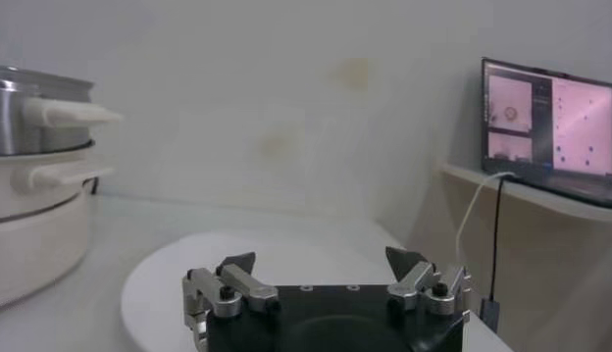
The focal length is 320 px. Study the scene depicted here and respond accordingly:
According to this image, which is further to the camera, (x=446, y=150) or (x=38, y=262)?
(x=446, y=150)

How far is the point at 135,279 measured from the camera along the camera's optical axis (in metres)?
0.34

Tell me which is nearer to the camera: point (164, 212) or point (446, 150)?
point (164, 212)

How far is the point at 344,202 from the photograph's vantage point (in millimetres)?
758

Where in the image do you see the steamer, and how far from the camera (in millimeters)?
(36, 222), 314 millimeters

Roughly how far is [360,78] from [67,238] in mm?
594

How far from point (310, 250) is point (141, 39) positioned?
0.52 m

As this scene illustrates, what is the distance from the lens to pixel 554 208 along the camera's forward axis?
1.514ft

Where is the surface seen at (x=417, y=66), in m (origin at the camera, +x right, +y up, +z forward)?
(0.249, 0.245, 0.724)

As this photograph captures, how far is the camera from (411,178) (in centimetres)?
77.4

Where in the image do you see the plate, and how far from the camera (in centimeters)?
[158, 279], 35.8 centimeters

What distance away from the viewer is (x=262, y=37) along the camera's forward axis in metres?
0.66

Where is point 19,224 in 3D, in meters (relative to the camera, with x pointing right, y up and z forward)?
(-0.268, -0.045, 0.299)

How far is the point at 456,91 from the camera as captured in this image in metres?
0.75

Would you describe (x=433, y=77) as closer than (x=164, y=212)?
No

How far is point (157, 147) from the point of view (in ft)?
2.19

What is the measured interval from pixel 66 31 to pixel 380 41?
62.2 centimetres

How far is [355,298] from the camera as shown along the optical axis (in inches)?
6.03

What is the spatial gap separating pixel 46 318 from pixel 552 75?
1.00 m
